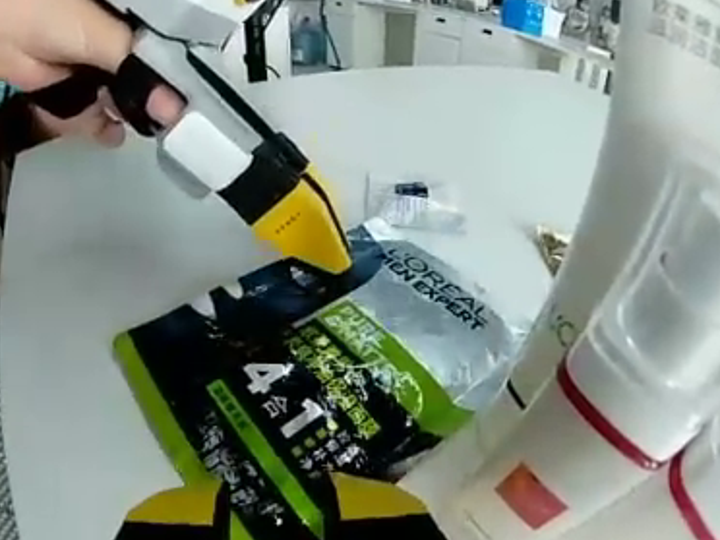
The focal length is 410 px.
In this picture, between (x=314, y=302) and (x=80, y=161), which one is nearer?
(x=314, y=302)

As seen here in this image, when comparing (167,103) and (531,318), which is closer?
(167,103)

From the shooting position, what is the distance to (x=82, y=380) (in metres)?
0.131

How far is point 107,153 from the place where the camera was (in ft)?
0.975

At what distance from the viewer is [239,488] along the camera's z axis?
0.359 ft

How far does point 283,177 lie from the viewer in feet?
0.512

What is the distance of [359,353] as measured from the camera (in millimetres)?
156

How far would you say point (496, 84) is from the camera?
1.984 ft

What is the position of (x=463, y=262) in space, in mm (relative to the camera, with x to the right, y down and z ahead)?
(56, -5, 214)

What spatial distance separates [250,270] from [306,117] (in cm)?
23.1

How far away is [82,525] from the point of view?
0.289 feet

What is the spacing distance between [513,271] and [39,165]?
15.72 inches

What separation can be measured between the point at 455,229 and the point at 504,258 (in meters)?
0.034

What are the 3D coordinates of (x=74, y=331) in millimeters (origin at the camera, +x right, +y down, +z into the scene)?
(-127, 27, 149)

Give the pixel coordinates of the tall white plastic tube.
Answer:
[719, 90]

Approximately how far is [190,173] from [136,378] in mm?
82

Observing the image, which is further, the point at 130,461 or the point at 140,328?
the point at 140,328

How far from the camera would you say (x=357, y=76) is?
1.715 ft
